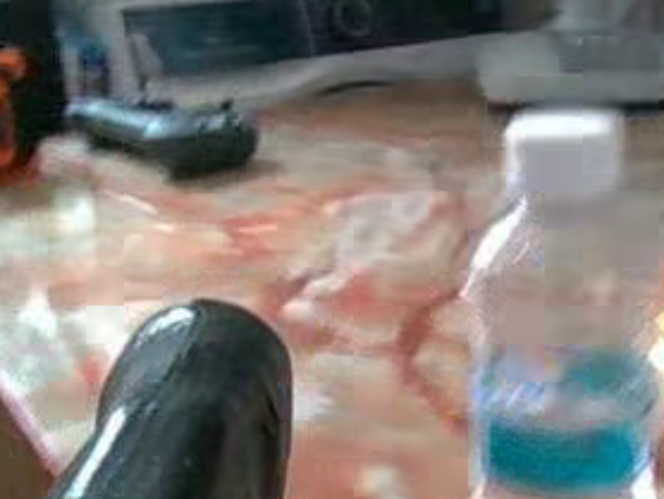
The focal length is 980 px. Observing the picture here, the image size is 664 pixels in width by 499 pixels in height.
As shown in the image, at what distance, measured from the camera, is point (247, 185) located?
2.366 feet

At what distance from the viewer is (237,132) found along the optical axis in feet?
2.532

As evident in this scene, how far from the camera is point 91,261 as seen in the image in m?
0.573

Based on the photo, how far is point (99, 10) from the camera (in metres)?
1.160

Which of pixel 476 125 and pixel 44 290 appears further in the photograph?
pixel 476 125

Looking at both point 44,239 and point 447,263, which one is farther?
point 44,239

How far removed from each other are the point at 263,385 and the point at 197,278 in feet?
1.469

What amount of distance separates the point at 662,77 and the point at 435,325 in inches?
20.89

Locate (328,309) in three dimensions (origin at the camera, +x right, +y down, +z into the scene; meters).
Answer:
(-0.001, 0.029, 0.478)

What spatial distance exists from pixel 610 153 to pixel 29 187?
1.944ft

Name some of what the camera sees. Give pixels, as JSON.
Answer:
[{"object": "water bottle", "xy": [562, 366]}]

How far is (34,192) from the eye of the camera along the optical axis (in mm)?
737

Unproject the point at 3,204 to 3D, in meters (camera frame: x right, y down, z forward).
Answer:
(-0.228, -0.031, 0.711)

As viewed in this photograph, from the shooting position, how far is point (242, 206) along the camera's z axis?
2.179 feet

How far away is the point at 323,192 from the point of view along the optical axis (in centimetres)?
68.5

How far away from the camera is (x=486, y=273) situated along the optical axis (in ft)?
0.816

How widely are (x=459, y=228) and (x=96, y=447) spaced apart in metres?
0.520
